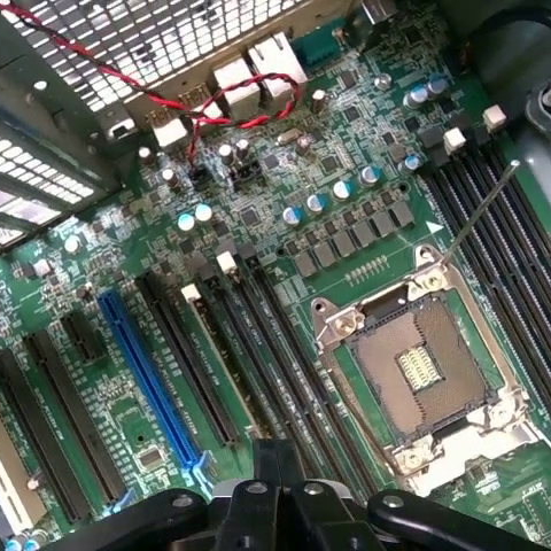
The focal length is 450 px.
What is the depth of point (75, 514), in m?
0.21
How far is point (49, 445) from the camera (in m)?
0.22
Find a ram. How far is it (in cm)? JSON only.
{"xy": [220, 363], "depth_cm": 21.2}
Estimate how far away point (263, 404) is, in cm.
21.8
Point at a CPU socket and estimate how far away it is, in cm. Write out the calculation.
Location: (421, 374)
Edges: (348, 409), (494, 334)
Span in the image = sqrt((494 - 348)**2 + (409 - 334)**2) = 164 px
Physical span ~ 7.8 cm
Depth = focal length * physical span / span in the image = 450 * 7.8 / 164 = 21.4 cm
